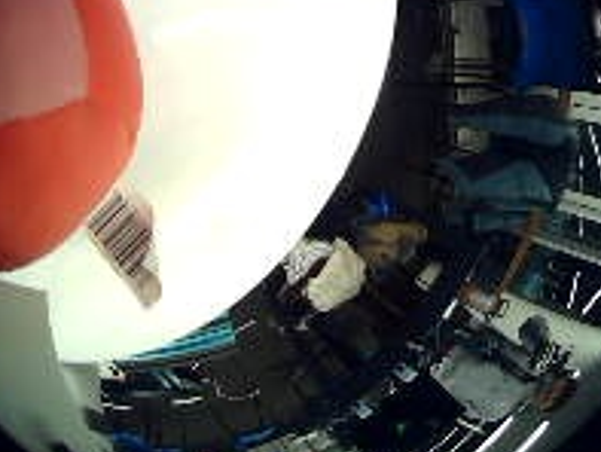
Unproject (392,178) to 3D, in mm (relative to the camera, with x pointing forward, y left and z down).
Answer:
(1589, -667, -304)

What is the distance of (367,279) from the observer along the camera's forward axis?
1507mm

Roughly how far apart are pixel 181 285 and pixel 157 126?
16.0 cm

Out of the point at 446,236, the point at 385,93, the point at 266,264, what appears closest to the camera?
the point at 266,264

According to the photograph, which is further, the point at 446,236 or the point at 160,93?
the point at 446,236

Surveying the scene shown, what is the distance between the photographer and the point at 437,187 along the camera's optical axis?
2.071m

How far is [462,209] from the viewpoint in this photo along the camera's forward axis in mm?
1167

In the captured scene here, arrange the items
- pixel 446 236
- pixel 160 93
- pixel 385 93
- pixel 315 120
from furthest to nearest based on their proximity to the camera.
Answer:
1. pixel 385 93
2. pixel 446 236
3. pixel 315 120
4. pixel 160 93

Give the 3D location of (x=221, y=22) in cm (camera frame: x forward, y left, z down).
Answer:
(11.7, 6.2, -14.7)

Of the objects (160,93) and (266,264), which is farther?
(266,264)

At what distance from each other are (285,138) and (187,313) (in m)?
0.221

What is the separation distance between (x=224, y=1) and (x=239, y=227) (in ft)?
0.668

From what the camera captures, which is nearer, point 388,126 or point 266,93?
point 266,93

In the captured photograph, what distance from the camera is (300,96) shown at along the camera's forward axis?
0.185 m

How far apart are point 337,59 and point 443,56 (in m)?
2.076

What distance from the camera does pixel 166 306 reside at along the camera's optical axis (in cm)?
23.3

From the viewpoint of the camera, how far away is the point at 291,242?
0.271m

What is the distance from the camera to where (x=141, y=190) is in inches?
6.32

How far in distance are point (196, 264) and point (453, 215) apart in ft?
4.509

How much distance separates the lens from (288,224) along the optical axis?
0.254 m

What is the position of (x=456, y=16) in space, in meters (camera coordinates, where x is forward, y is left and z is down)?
(1.160, -1.475, -1.619)

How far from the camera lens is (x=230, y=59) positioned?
0.138m

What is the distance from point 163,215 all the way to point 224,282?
0.340 feet
